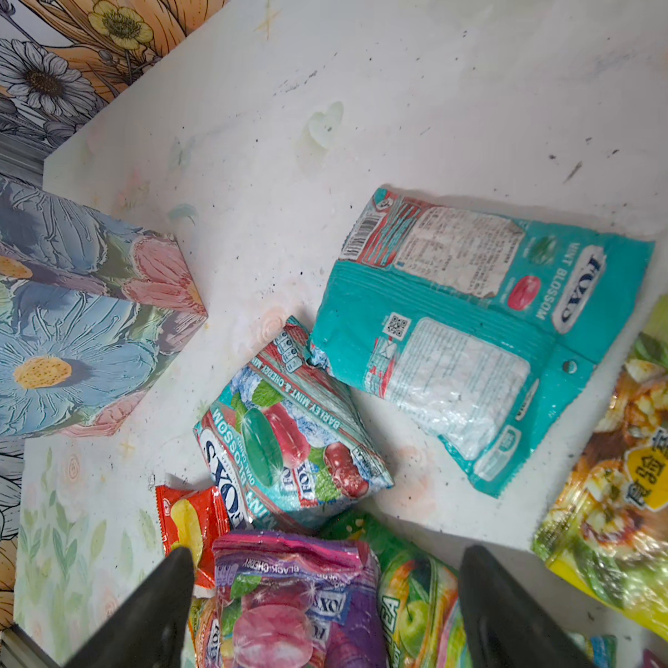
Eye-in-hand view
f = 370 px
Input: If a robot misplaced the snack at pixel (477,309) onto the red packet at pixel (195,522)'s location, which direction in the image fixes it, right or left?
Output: right
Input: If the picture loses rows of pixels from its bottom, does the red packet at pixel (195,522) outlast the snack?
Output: no
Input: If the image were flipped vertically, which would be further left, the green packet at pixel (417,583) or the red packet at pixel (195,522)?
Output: the red packet
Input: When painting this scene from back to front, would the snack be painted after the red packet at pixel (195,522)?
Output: yes
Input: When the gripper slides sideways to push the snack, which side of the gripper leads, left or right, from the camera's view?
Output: right
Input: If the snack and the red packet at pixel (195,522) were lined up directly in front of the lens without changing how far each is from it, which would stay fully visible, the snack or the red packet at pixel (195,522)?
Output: the snack
